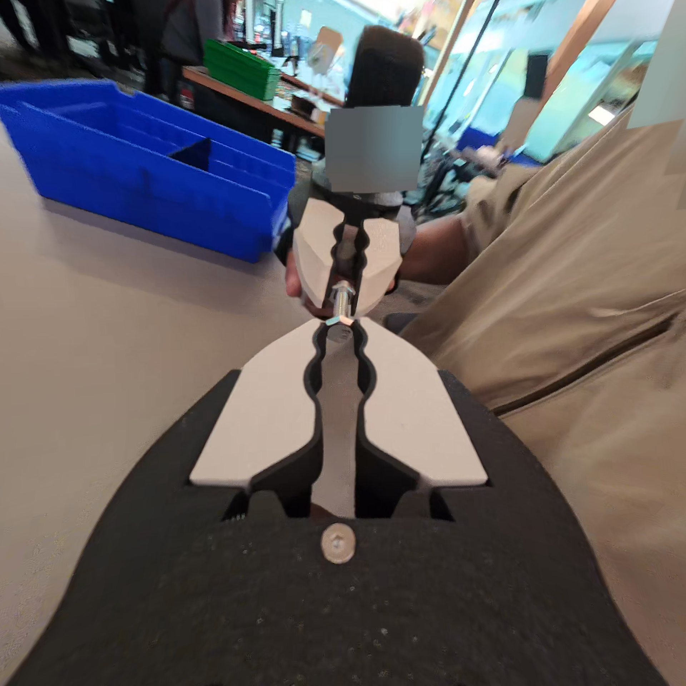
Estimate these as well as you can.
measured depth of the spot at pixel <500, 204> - 389 mm
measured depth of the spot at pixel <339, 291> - 154 mm
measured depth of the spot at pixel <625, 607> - 143 mm
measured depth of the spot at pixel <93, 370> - 229 mm
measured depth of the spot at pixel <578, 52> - 2750 mm
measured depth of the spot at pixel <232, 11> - 1550 mm
